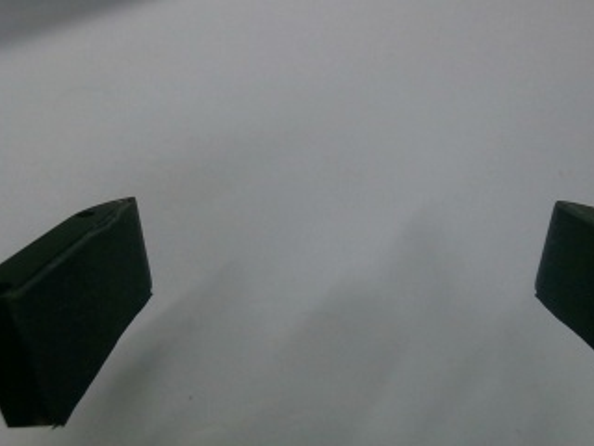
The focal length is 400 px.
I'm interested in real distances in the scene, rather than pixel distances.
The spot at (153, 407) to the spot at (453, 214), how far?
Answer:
Approximately 11.5 cm.
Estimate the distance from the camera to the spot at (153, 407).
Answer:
Approximately 10.4 cm.
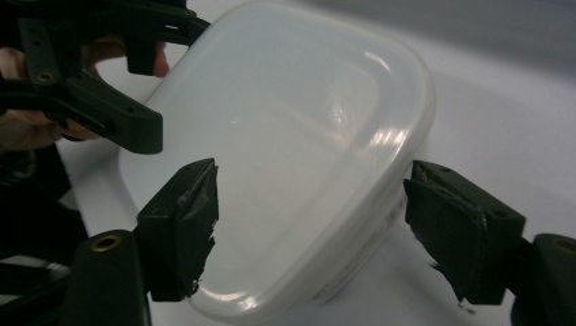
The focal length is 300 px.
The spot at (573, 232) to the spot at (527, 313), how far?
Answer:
Approximately 8.1 cm.
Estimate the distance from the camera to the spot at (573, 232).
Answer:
Approximately 11.5 cm.
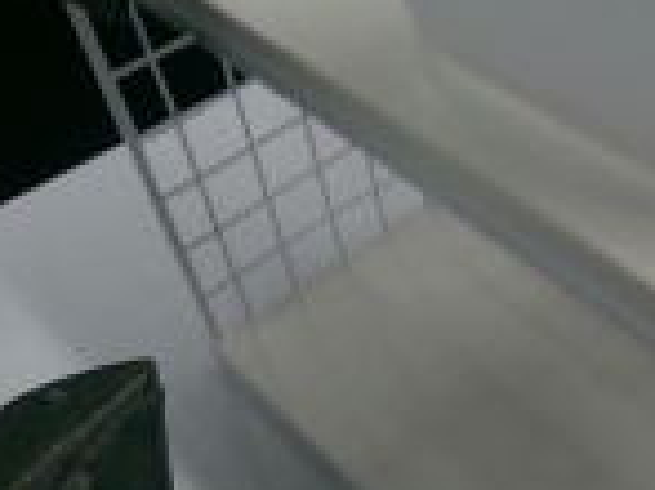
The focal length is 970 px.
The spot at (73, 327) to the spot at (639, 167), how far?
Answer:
Approximately 34.6 cm.
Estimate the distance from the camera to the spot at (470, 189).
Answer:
Approximately 17.9 cm.
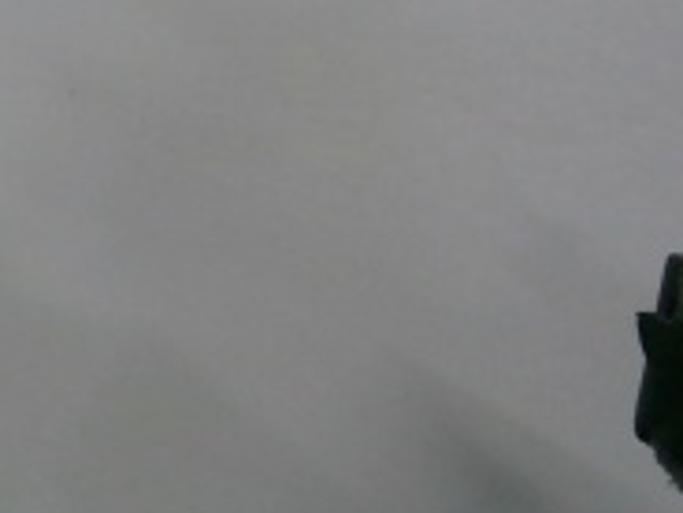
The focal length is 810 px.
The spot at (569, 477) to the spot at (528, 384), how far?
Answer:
Approximately 1.5 cm.
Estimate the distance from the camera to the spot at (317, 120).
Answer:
Approximately 15.3 cm.
